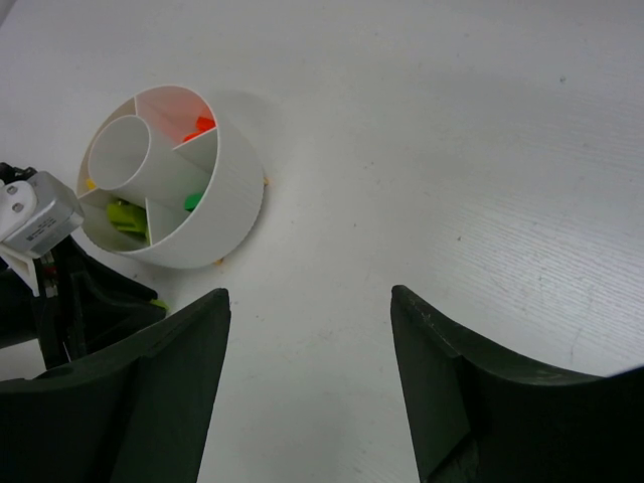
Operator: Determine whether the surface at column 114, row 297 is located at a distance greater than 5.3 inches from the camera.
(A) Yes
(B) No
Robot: (A)
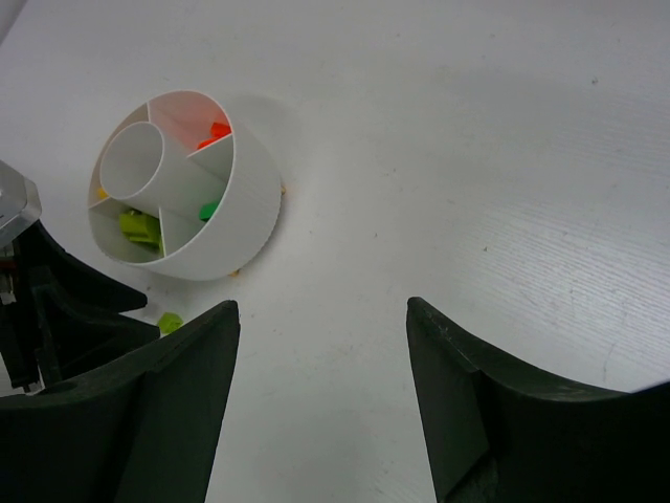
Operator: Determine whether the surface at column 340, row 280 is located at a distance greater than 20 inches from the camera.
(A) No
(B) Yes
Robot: (A)
